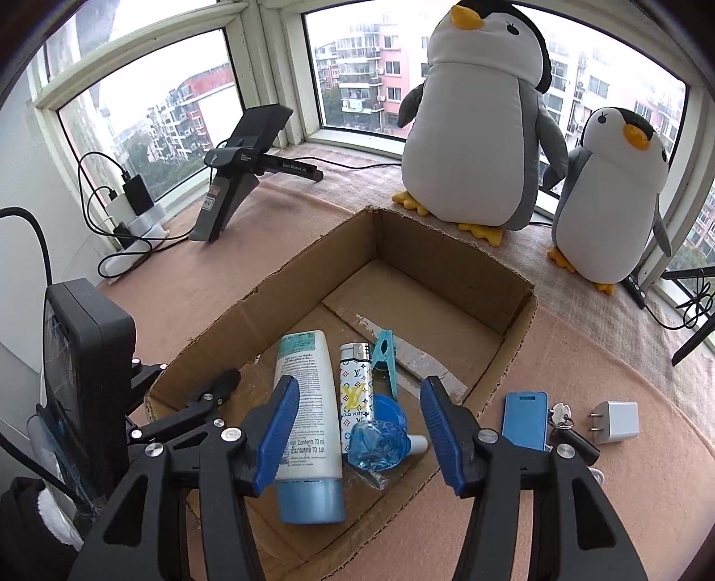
Of the two, the patterned lighter located at [356, 389] and the open cardboard box located at [500, 325], the one nearest the camera is the patterned lighter.
Of the two, the blue cap located at [312, 501] and the blue case located at [525, 419], the one nearest the camera is the blue cap.
Of the two, pixel [574, 198] and the small blue bottle located at [379, 442], the one nearest the camera is the small blue bottle located at [379, 442].
Of the two, pixel [364, 285] and the teal clip located at [386, 357], the one nearest the camera is the teal clip located at [386, 357].
Of the two, pixel [444, 105] and pixel [263, 535], the one nearest the camera is pixel [263, 535].
Of the two, pixel [365, 212] and pixel [164, 270], the one nearest the camera is pixel [365, 212].
Pixel [370, 346] sits 0.225 metres from the camera.
Taking depth into account, pixel [364, 285] and the blue case located at [525, 419] are 0.185 metres apart.
